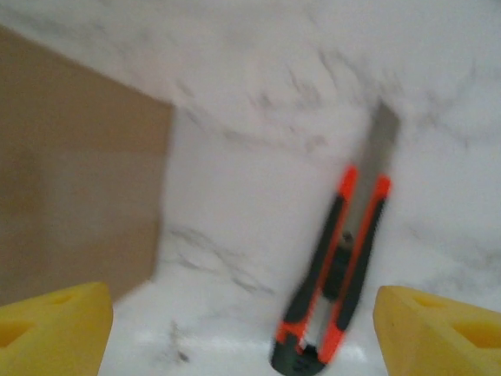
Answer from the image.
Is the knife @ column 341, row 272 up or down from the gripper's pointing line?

down

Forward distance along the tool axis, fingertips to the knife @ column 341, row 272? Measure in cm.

9.7

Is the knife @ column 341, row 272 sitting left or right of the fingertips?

right

